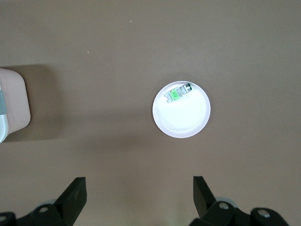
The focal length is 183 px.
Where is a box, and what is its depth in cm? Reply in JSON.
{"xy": [14, 103], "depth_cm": 53.9}
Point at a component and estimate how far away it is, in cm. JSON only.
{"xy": [177, 93], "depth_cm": 56.4}
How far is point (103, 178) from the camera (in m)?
0.655
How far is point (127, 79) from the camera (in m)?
0.595
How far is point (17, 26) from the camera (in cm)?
58.5
